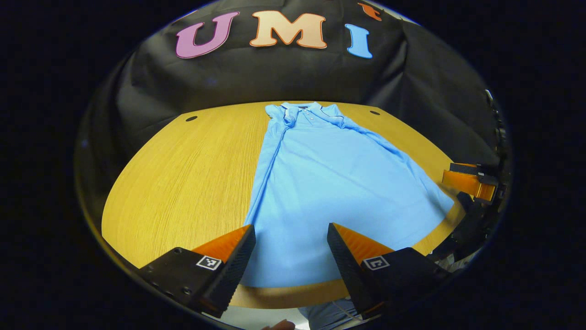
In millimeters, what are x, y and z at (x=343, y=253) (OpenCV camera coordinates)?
(39, 76, 92)

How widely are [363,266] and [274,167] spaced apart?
214 millimetres

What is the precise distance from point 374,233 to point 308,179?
13.6cm

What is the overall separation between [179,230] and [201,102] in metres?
0.652

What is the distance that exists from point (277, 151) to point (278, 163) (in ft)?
0.123

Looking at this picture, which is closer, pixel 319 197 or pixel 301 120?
pixel 319 197

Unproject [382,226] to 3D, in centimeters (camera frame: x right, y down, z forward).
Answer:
(12.4, 9.3, 15.9)

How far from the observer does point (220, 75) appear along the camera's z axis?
45.4 cm

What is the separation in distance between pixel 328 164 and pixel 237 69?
59.1 cm

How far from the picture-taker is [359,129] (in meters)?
0.361

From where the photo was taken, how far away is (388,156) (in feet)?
0.928

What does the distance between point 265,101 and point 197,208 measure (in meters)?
0.590

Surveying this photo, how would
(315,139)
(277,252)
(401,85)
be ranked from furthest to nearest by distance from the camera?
1. (401,85)
2. (315,139)
3. (277,252)

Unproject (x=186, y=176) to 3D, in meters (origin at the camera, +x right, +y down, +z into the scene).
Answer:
(-0.204, 0.019, 0.225)

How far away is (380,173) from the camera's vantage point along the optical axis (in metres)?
0.242

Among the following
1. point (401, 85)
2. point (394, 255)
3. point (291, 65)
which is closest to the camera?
point (394, 255)

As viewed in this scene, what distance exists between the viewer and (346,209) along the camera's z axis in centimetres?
18.6

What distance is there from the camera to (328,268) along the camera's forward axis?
123mm

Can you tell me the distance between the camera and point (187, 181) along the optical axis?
215 mm

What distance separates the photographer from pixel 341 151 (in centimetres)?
29.1

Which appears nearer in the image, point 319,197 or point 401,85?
point 319,197

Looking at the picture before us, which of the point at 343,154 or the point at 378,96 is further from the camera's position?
the point at 378,96

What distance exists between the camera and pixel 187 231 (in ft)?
0.475
